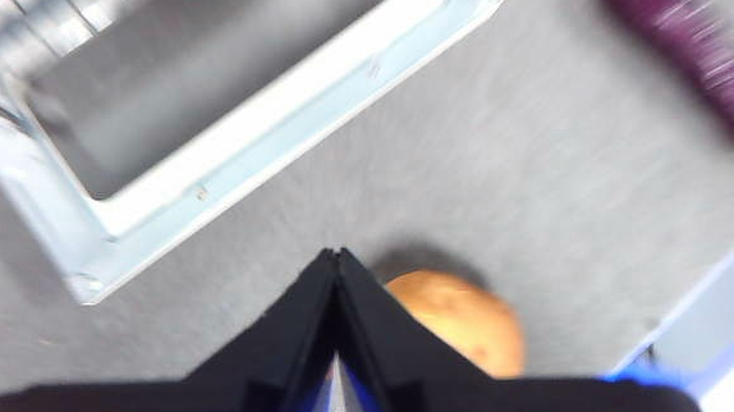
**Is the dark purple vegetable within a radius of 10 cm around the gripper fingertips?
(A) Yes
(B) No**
(B)

